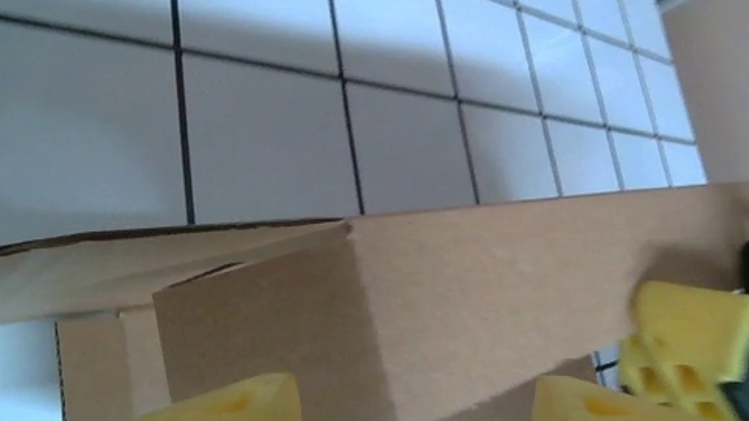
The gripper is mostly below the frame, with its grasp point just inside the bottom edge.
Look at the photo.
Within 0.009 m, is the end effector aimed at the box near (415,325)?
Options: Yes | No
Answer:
No
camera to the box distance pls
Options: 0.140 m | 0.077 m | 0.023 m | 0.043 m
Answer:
0.140 m
